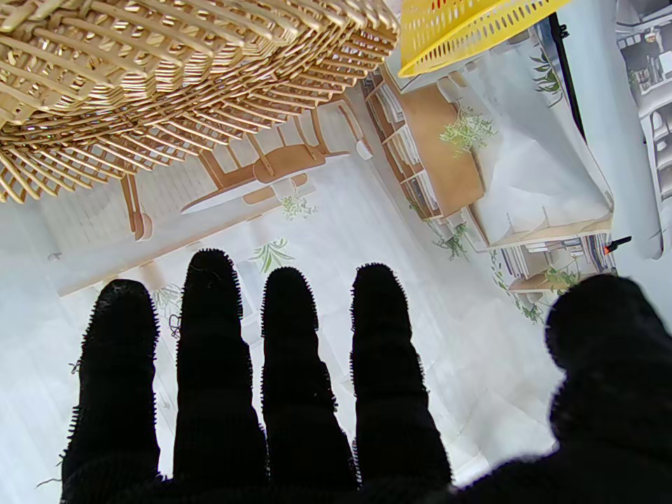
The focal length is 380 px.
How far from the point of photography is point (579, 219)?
1.21 meters

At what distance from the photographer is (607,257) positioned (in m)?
1.30

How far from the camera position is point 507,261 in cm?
117.0

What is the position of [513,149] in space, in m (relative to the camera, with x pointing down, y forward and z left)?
(-0.299, 1.168, -0.515)

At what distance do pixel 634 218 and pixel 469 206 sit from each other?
4.132 ft

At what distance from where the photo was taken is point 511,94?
3.919 feet

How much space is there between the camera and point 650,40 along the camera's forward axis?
2.14 m

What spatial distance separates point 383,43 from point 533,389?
1.06 meters

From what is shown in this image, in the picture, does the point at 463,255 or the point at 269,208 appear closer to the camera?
the point at 269,208

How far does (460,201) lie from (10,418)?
1084mm

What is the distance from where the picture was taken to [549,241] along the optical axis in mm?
1231

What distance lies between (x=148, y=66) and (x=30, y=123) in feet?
0.57

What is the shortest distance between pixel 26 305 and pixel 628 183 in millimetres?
2254

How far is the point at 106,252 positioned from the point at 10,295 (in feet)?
0.48

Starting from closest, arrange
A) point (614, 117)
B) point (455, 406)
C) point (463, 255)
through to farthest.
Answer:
1. point (455, 406)
2. point (463, 255)
3. point (614, 117)

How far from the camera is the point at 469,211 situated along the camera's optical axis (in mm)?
1133

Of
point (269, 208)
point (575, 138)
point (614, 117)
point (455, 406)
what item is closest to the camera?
point (269, 208)

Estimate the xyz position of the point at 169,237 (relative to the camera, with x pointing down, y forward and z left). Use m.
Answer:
(-0.025, 0.651, 0.293)

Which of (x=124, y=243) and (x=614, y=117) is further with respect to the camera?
(x=614, y=117)

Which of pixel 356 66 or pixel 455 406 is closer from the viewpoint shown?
pixel 356 66

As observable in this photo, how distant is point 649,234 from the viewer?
1.97 meters

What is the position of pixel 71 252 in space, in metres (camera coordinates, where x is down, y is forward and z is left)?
(0.000, 0.579, 0.425)

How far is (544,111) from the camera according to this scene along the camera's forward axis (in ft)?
4.01
